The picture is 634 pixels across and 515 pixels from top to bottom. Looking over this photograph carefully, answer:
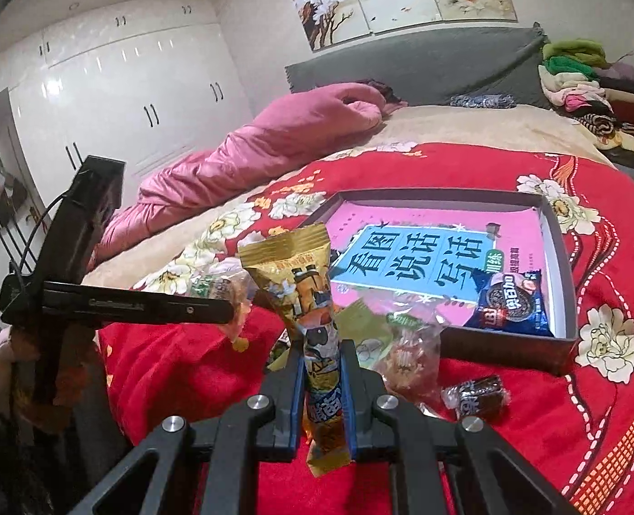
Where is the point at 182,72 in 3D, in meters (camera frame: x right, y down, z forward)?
(-1.327, -1.844, 2.061)

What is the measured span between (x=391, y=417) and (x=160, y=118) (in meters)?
2.758

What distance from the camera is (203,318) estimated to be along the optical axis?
0.611 ft

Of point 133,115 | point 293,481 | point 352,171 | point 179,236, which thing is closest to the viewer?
point 293,481

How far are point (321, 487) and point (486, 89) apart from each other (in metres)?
2.134

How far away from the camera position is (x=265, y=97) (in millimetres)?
2581

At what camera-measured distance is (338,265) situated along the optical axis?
0.311 meters

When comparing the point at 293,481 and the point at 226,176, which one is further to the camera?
the point at 226,176

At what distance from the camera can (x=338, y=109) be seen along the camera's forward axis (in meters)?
0.828

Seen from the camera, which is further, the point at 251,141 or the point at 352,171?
the point at 251,141

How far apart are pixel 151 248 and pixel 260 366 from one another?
0.609 meters

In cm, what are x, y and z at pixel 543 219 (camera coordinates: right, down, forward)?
(26.1, -5.0, 24.2)

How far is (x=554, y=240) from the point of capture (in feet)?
0.669

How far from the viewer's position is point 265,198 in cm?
53.1

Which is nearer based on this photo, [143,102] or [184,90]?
[143,102]

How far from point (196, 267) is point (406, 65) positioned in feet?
6.821

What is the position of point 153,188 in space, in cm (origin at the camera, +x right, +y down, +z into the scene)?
(-53.2, -23.4, 78.1)

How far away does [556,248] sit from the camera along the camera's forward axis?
0.195m

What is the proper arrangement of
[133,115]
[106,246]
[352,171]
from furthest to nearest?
[133,115] → [106,246] → [352,171]

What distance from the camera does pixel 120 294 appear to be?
5.02 inches

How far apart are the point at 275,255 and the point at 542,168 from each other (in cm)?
54.9

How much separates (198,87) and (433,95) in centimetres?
217.4

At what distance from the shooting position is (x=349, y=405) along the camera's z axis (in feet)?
0.249
